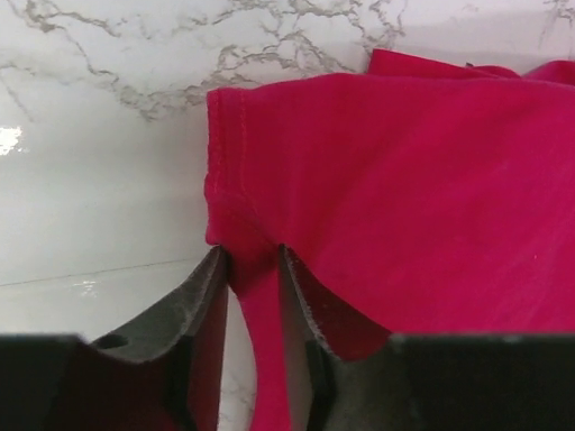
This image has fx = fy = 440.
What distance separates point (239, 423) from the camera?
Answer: 20.7 cm
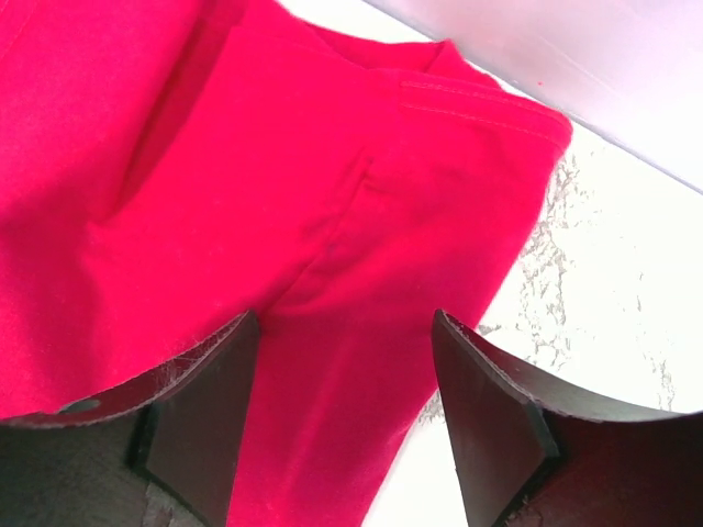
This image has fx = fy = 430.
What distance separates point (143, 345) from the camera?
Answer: 14.8 cm
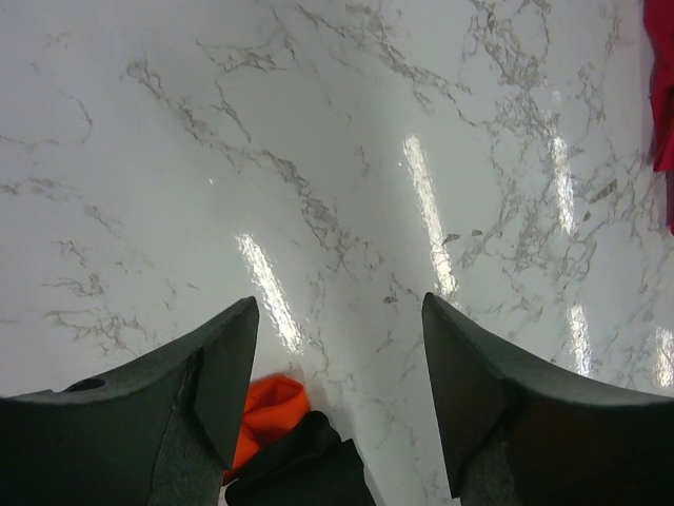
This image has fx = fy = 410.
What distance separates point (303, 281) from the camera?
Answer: 28.5 cm
